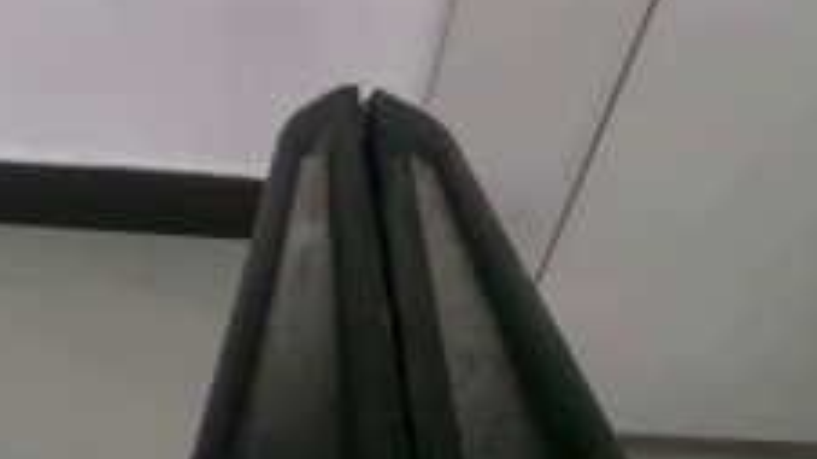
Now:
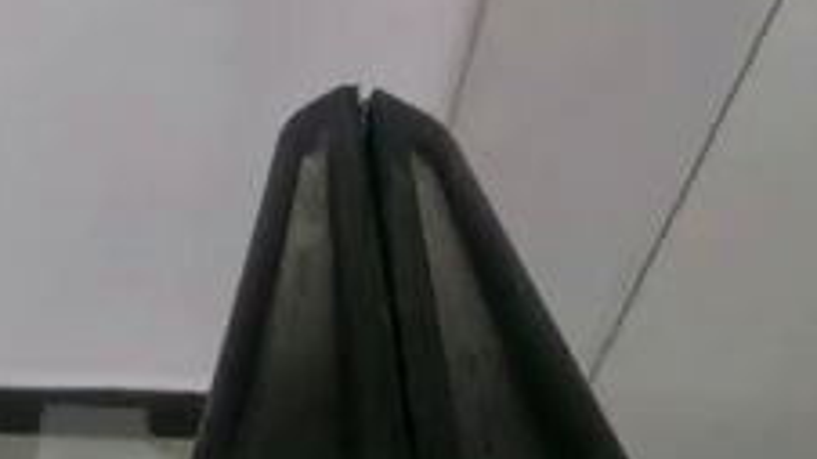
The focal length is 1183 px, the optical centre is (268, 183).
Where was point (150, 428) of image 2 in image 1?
[160, 221]
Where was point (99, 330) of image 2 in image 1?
[110, 93]
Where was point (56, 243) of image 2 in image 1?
out of view
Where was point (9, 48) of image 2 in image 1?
out of view
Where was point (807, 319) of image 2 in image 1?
out of view
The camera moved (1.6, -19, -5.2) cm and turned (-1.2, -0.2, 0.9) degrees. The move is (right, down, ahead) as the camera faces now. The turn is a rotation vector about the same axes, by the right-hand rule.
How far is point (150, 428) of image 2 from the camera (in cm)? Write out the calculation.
Same point in image 1: (160, 221)
Lens distortion: small
Corrected for the turn = (160, 221) rotated by (1.2, 0.2, -0.9) degrees = (165, 198)
Parallax in y = 198 - 428 = -230 px
Pixels from centre = 198 - 183 = 15 px
Depth = (focal length * move down - pixels from centre * move ahead) / parallax = (1183 * (-19) - 15 * (-5.2)) / (-230) = (-22477 - (-78)) / (-230) = -22399 / (-230) = 97.4 cm
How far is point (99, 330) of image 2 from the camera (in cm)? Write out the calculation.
Same point in image 1: (110, 93)
Lens distortion: small
Corrected for the turn = (110, 93) rotated by (1.2, 0.2, -0.9) degrees = (112, 71)
Parallax in y = 71 - 330 = -259 px
Pixels from centre = 71 - 183 = -112 px
Depth = (focal length * move down - pixels from centre * move ahead) / parallax = (1183 * (-19) - (-112) * (-5.2)) / (-259) = (-22477 - 582.4) / (-259) = -23059.4 / (-259) = 89.0 cm
